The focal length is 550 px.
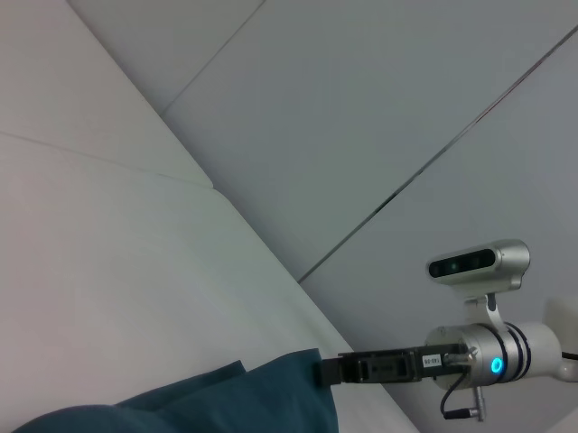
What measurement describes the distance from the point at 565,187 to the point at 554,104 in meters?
0.12

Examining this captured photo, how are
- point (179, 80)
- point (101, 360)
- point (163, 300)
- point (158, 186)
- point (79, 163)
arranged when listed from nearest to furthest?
point (101, 360) → point (163, 300) → point (79, 163) → point (158, 186) → point (179, 80)

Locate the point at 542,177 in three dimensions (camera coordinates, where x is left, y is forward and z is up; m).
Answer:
(-0.362, 0.777, 0.060)

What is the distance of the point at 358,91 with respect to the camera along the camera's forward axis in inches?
34.30

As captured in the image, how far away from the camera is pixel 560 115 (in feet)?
2.52

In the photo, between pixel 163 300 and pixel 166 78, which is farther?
pixel 166 78

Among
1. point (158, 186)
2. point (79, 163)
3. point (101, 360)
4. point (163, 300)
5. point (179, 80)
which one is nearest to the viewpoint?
point (101, 360)

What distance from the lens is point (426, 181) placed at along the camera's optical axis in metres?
0.83

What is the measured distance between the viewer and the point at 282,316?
70.1 centimetres

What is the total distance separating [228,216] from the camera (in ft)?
2.75

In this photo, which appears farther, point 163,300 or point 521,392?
point 521,392

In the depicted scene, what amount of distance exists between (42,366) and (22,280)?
0.07 meters

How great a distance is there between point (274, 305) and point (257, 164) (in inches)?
11.98

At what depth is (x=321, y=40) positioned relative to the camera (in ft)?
2.94

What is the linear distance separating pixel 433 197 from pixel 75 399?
626mm

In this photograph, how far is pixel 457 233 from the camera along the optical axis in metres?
0.81

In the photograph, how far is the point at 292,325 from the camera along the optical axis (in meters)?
0.70

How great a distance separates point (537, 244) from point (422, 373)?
40.8 cm

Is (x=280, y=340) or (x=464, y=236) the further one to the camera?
(x=464, y=236)

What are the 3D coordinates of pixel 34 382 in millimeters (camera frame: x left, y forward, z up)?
(139, 311, -91)

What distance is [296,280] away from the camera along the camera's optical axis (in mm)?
897

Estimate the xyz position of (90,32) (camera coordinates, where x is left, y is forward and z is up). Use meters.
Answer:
(0.361, 1.043, 0.353)

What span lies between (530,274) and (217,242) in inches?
17.39
